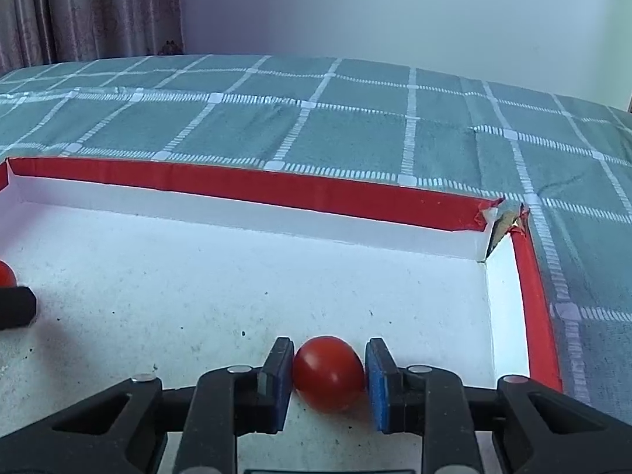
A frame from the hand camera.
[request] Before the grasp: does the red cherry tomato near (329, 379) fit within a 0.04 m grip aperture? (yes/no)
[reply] yes
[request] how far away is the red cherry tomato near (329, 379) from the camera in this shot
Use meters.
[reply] about 0.126 m
